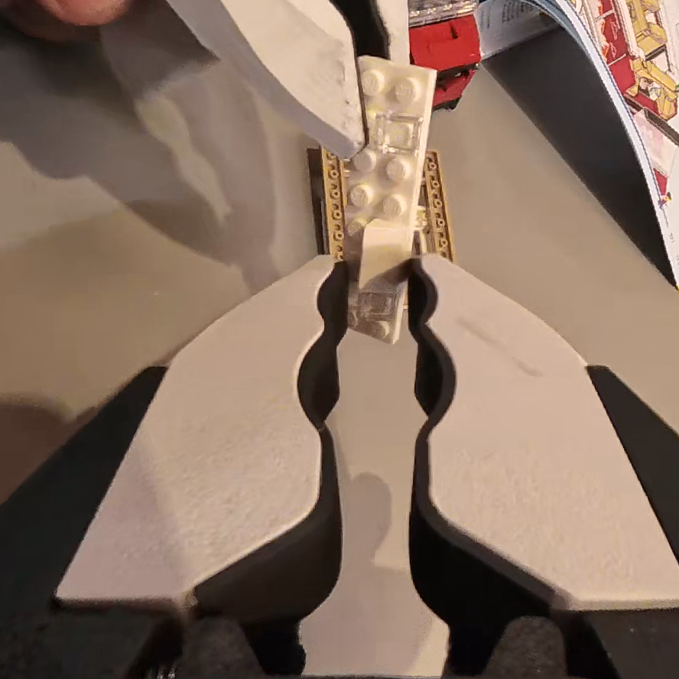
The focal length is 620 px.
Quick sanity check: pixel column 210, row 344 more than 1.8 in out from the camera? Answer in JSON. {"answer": true}
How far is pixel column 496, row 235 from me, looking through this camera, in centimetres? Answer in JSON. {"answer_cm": 24.4}
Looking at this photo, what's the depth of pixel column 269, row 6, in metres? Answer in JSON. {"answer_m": 0.108}
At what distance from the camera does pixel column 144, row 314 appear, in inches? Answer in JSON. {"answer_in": 7.6}
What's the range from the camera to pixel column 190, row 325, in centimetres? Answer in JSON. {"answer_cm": 19.6}
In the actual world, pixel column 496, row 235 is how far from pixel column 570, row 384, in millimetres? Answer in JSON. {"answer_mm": 165}
